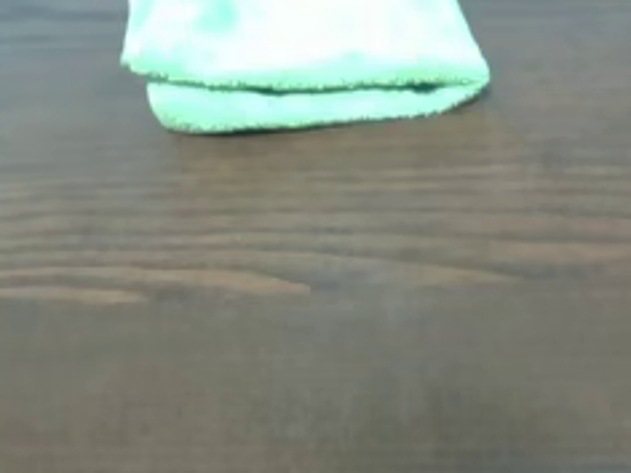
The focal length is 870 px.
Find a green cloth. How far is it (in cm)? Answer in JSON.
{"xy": [295, 22], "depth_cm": 37.7}
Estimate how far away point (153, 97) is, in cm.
37.3
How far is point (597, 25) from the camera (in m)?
0.42
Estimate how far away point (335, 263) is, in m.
0.32
